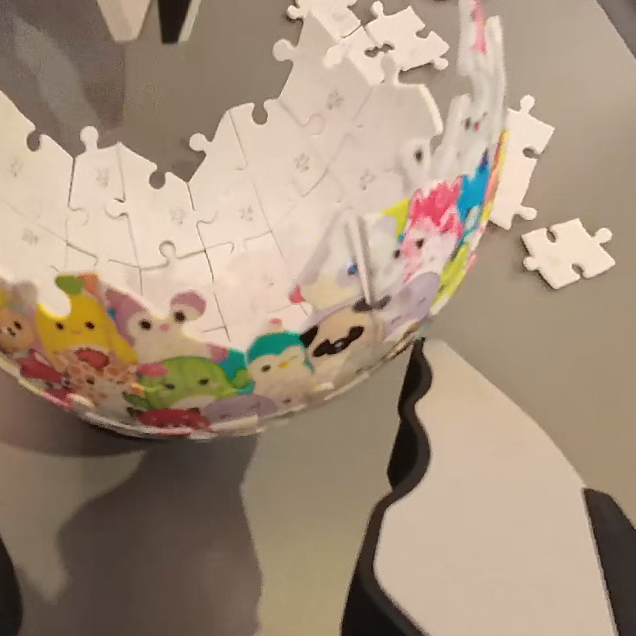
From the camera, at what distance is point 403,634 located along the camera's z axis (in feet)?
0.22

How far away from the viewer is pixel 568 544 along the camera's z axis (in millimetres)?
83

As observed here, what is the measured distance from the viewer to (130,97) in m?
0.23

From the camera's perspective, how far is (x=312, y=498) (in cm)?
19.1

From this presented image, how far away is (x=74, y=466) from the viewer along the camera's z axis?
0.549ft

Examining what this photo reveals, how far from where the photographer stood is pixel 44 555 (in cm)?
15.4

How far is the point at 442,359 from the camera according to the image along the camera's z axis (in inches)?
4.72

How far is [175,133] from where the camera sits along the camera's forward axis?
0.750ft

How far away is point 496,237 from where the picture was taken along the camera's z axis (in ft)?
0.85
